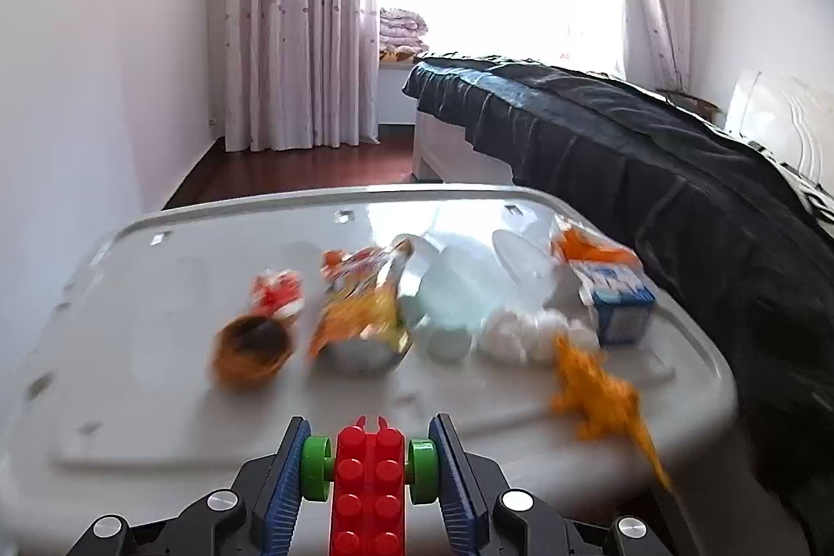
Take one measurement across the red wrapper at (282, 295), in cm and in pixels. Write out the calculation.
Actual size ≈ 4.0 cm
Endpoints: (253, 295), (303, 295)
Size in pixels = 303 - 253 = 50 px
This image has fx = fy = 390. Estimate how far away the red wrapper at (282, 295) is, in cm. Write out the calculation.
Distance = focal length · actual size / size in pixels = 390 · 4.0 / 50 = 31.2 cm
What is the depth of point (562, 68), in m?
0.60
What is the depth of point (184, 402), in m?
0.24
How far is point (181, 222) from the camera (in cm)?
44.8
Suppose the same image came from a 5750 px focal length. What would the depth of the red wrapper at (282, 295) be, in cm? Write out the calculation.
Distance = focal length · actual size / size in pixels = 5750 · 4.0 / 50 = 460.0 cm
